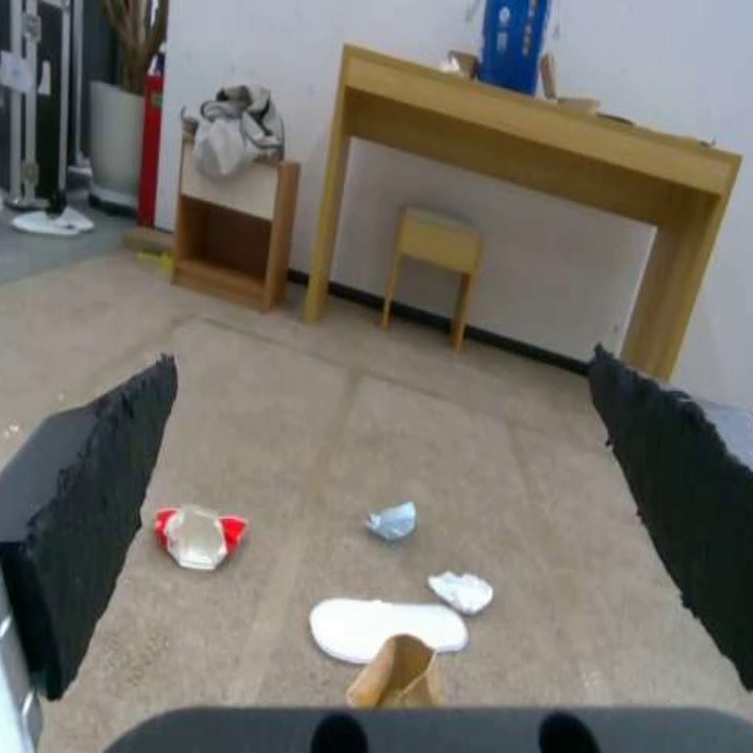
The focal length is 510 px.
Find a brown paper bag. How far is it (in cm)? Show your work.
Pixel: (402, 678)
Edges: (361, 671), (439, 671)
Size in the image = 439 − 361 = 78 px
True size ≈ 11.2 cm
Depth = focal length × true size ÷ size in the image = 510 × 11.2 ÷ 78 = 73.2 cm
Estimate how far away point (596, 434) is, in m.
1.791
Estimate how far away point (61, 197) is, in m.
2.531
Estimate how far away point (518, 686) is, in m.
0.822
